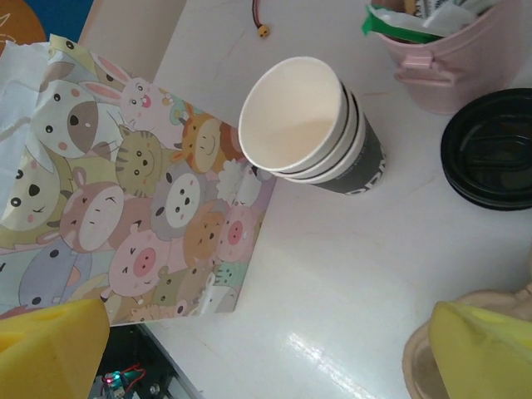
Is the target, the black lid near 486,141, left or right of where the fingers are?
Right
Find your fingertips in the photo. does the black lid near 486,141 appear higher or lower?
Higher
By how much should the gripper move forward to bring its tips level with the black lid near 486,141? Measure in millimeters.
Roughly 187 millimeters
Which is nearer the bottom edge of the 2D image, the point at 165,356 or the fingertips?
The point at 165,356
